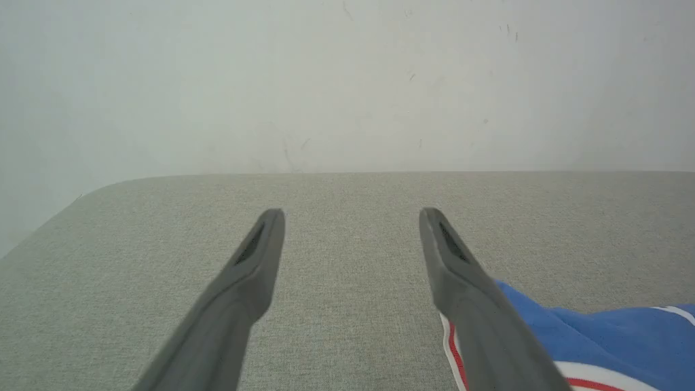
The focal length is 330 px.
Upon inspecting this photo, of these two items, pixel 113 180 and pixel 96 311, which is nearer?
pixel 96 311

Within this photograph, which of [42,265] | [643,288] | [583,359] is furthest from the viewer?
[42,265]

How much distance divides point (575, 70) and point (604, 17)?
3.75 inches

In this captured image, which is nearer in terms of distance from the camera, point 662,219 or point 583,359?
point 583,359

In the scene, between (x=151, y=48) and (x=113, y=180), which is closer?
(x=151, y=48)

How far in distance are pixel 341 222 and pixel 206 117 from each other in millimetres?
379

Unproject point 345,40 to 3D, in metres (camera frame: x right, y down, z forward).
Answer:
(-0.005, -0.257, 0.538)

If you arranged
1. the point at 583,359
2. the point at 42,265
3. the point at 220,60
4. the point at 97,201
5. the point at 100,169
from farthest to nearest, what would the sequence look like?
the point at 100,169 → the point at 220,60 → the point at 97,201 → the point at 42,265 → the point at 583,359

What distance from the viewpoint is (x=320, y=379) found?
8.93 inches

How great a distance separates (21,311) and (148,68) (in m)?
0.411

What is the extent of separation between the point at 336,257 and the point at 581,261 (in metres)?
0.229

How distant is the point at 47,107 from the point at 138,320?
1.781 feet

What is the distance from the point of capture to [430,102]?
23.64 inches

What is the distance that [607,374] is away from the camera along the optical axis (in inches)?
7.65

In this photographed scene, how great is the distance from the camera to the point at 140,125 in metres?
0.609

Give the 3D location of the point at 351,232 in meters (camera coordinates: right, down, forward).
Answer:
(0.004, 0.039, 0.356)

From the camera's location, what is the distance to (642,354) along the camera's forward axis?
218 millimetres

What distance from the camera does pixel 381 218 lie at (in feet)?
1.239

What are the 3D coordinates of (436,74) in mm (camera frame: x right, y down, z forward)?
(157, -214, 572)

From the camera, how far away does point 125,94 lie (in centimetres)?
57.7

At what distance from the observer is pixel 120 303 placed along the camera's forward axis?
0.950 ft

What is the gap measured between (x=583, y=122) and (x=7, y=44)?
3.385 feet

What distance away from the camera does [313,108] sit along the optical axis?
1.972 feet
